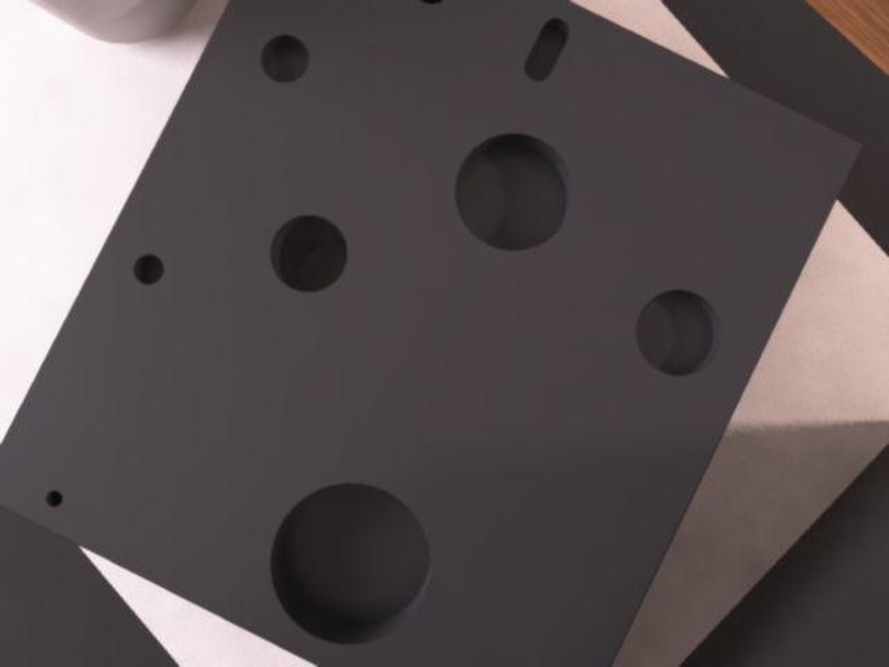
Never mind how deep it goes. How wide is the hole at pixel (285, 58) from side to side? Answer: 0.013 m
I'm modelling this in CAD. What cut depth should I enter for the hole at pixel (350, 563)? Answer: 0.016 m
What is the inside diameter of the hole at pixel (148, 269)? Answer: 0.008 m
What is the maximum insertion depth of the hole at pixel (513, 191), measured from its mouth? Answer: 0.012 m
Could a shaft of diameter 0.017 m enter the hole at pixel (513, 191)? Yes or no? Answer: Yes
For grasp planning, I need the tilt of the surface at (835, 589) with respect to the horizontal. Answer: 90 deg
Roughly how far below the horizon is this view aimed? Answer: 88 deg
